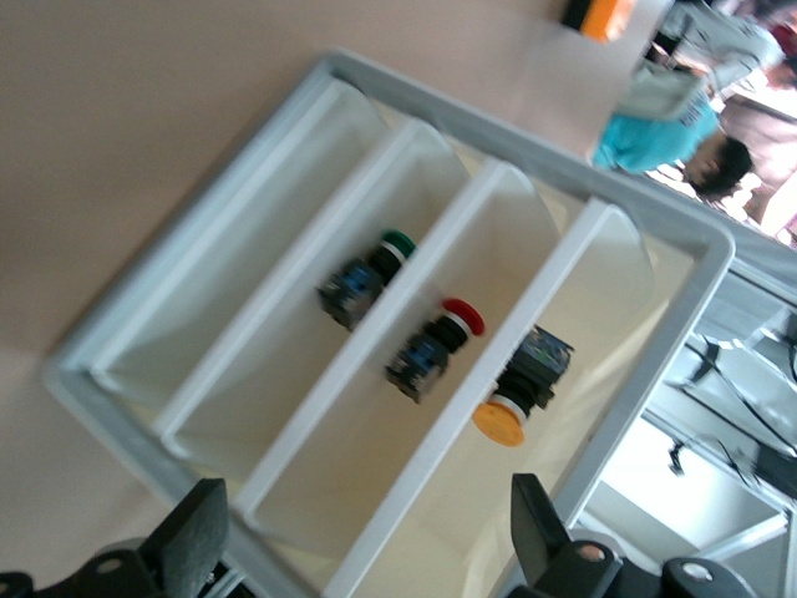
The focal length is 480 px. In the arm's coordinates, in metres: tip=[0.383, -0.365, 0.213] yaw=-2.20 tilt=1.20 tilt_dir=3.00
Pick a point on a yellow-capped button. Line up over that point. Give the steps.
Yellow-capped button: at (514, 400)
Where the gripper would land: (26, 186)
Offset right in the image ≈ 0.107 m
Offset up in the image ≈ -0.126 m
Image right, in the arm's axes = (cos(yaw), sin(yaw)) = (cos(-2.20), sin(-2.20)) = (-0.589, -0.808)
Image up, in the arm's axes = (-sin(yaw), cos(yaw)) = (0.808, -0.589)
Move = offset right · image right + offset up · image up = 0.107 · (-0.589, -0.808) + (-0.126) · (0.808, -0.589) = (-0.165, -0.012) m
New position = tip + move = (0.383, -0.365) + (-0.165, -0.012) = (0.218, -0.377) m
Length of the move = √((-0.165)² + (-0.012)²) = 0.165 m
Lined up before the move (within 0.02 m)? 0.165 ≥ 0.02, so no
